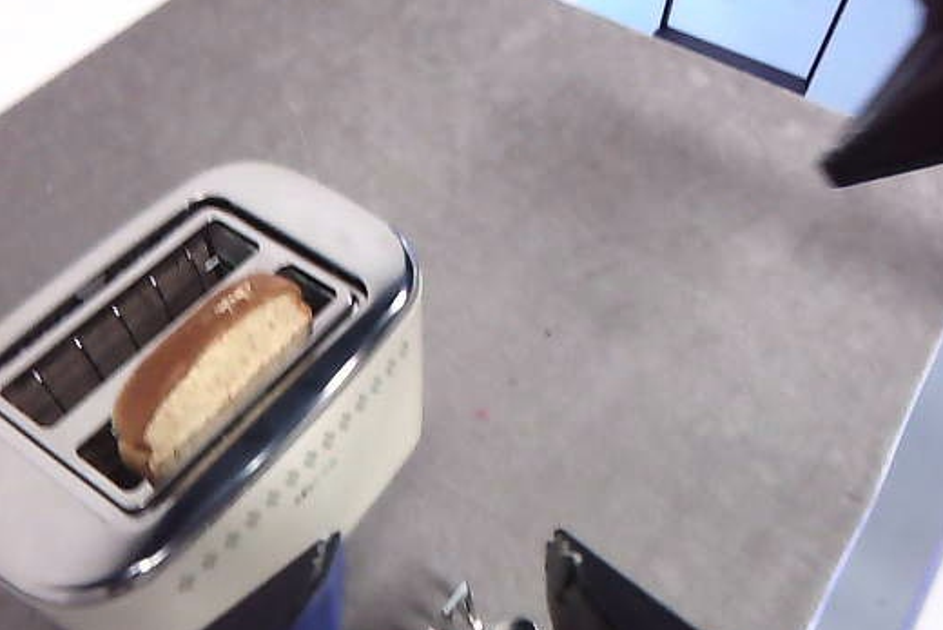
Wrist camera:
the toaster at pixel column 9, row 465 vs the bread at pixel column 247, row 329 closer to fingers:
The bread
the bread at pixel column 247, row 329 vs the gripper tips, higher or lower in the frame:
Higher
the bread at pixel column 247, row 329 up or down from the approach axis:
Down
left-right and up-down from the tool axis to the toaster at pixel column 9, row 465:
Left 193 mm, down 87 mm
